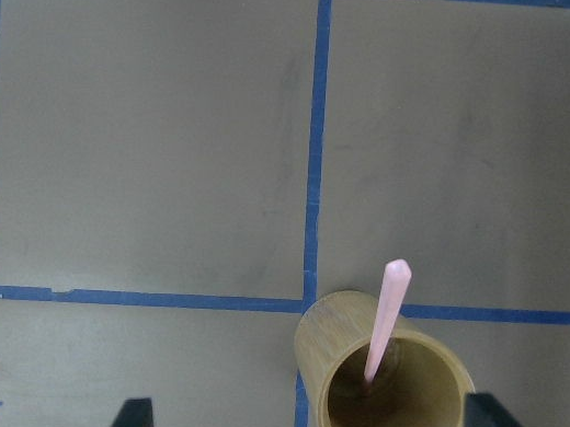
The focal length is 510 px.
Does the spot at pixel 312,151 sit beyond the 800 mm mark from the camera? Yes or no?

No.

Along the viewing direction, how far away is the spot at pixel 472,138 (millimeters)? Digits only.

384

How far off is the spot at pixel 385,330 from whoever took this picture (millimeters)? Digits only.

217

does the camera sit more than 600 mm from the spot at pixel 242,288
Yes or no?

No.

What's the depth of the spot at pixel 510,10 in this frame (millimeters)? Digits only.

386

